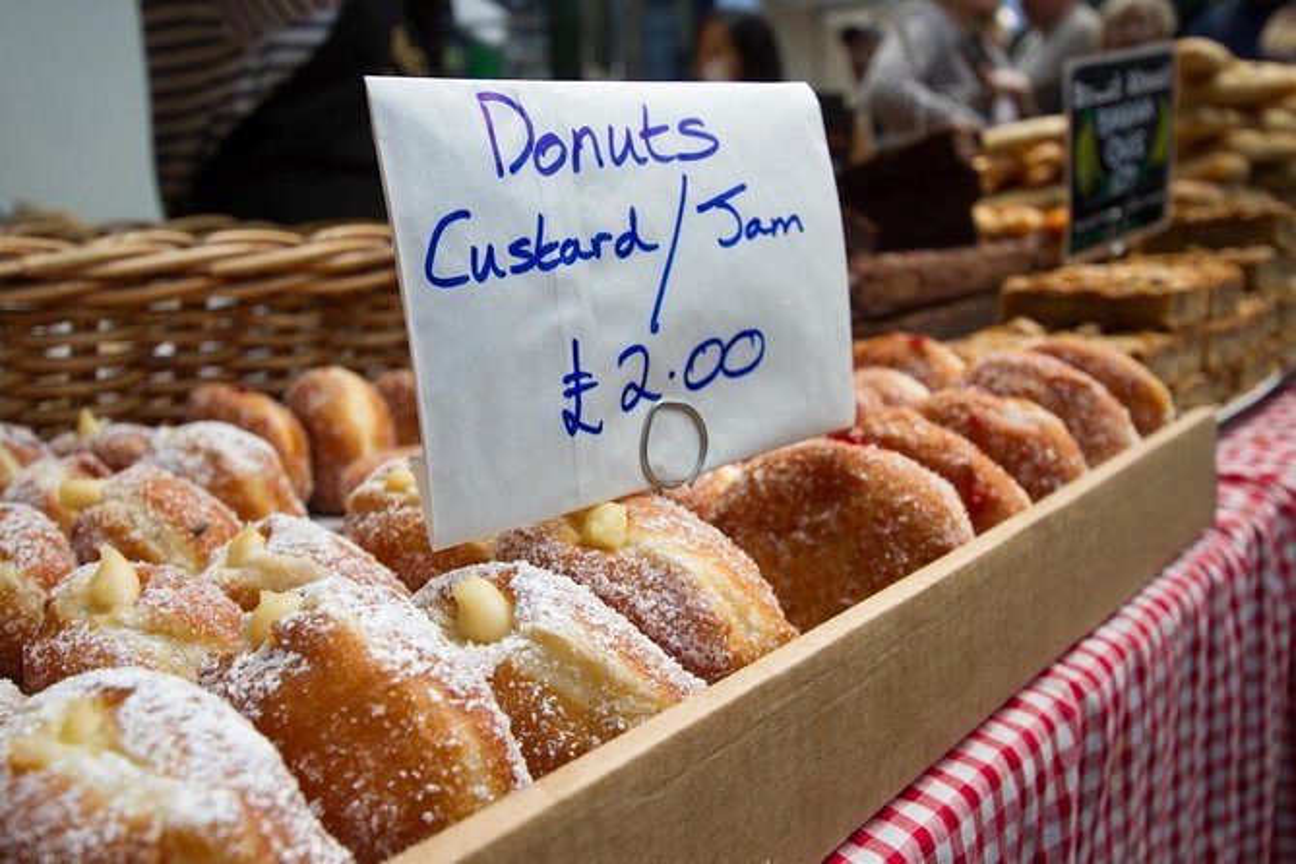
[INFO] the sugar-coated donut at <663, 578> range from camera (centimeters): 52
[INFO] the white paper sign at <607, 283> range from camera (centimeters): 55
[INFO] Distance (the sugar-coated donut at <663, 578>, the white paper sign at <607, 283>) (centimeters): 9
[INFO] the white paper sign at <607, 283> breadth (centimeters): 14
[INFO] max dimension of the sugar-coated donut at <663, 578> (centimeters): 9
